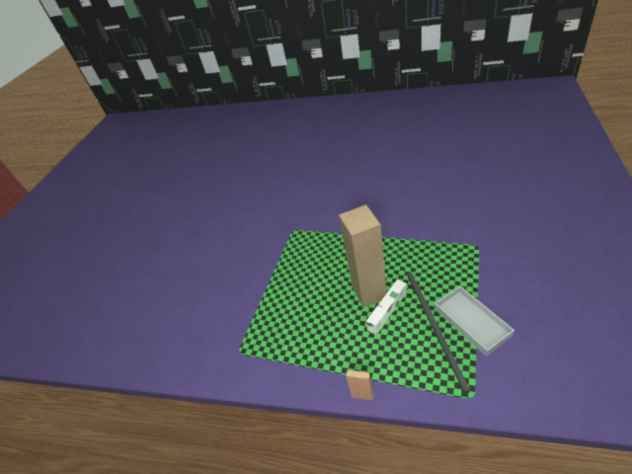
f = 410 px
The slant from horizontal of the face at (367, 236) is 90 deg.
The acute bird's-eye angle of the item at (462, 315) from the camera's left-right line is 58 deg.
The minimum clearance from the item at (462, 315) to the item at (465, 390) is 0.011 m.
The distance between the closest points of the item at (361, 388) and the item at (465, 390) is 0.139 m.
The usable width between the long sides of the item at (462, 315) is 0.060 m.
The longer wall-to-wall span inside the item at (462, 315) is 0.119 m.
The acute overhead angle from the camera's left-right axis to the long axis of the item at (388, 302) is 52 deg.
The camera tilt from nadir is 46 deg.
